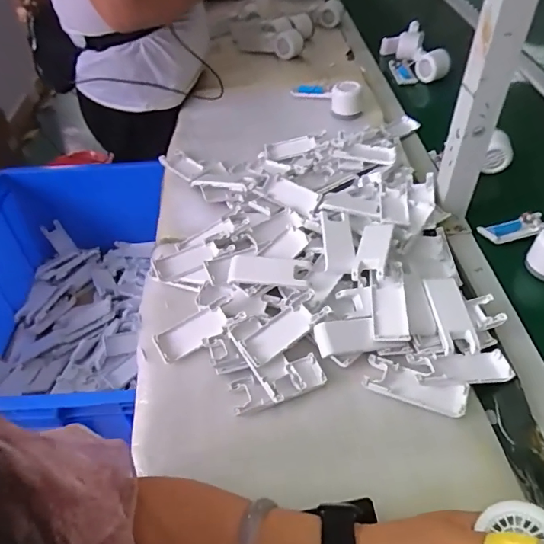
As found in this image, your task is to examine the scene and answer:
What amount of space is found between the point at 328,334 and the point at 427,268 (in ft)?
0.58

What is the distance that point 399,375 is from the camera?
0.50m

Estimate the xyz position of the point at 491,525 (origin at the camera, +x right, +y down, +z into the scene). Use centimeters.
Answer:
(14.6, 16.9, 30.7)

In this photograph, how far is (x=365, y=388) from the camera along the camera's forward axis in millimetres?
488

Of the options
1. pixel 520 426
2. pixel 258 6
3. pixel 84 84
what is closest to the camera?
pixel 520 426

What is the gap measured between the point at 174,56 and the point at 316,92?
287 millimetres

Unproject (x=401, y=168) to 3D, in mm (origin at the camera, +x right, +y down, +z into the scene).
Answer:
(195, -156, 692)

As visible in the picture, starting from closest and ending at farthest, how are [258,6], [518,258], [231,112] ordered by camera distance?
[518,258]
[231,112]
[258,6]

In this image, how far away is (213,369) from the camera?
1.651 feet

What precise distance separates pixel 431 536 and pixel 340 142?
568 millimetres

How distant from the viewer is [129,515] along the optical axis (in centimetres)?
33.5

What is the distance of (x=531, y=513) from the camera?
29.9 centimetres

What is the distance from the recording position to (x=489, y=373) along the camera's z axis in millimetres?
487

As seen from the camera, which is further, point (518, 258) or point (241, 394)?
point (518, 258)

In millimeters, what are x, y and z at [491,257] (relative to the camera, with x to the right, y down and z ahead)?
(305, -20, 641)

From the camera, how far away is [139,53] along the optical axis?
82.8 cm

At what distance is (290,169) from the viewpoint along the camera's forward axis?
700mm

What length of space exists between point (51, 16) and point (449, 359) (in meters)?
0.86

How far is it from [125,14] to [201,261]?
45.1 centimetres

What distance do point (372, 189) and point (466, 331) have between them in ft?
0.84

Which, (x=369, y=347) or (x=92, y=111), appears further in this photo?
(x=92, y=111)

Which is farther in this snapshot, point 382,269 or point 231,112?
point 231,112

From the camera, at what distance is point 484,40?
0.51m
